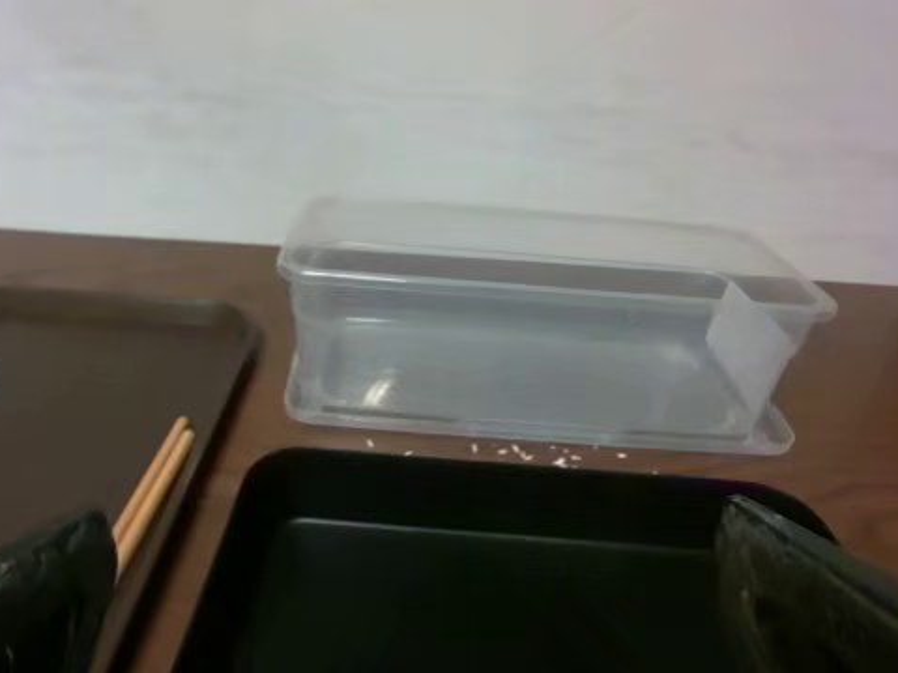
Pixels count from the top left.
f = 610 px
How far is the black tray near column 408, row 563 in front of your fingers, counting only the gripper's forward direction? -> ~14.9 centimetres
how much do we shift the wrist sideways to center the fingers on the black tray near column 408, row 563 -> 0.3 centimetres to the right
